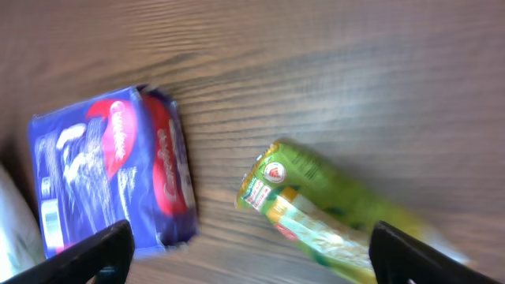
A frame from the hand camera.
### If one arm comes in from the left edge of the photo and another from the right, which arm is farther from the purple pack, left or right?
right

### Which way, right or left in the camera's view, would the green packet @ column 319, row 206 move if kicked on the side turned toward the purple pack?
right

